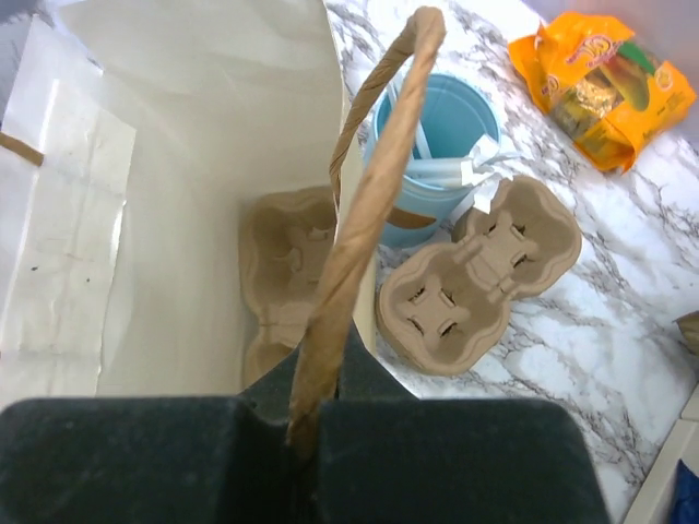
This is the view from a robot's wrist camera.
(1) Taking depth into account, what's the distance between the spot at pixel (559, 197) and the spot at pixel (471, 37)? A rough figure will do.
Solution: 24 cm
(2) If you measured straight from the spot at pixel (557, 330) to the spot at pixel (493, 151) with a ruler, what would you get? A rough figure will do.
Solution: 28 cm
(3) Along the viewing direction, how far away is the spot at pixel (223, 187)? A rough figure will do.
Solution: 27 cm
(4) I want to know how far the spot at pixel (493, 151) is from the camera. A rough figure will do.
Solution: 28 cm
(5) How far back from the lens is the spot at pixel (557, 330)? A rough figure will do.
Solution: 47 cm
